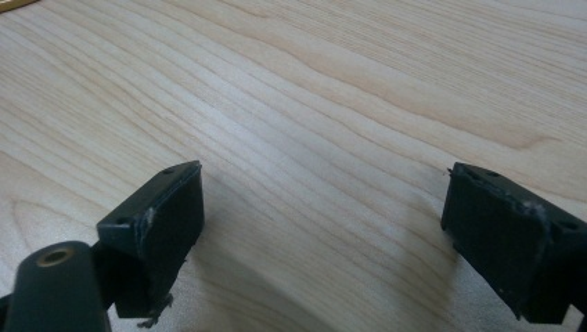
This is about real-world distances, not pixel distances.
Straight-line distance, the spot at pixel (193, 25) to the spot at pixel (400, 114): 11.0 centimeters.
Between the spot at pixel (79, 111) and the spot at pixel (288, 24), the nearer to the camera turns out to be the spot at pixel (79, 111).
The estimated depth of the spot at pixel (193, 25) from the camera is 15.1 centimeters.
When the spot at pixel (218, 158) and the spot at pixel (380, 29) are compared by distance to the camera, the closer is the spot at pixel (218, 158).
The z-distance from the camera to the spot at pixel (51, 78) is 13.6 centimeters.
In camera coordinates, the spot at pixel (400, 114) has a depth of 12.5 centimeters.
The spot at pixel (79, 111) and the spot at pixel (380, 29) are 14.3 centimeters apart.
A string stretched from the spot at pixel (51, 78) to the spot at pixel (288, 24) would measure 11.3 centimeters.
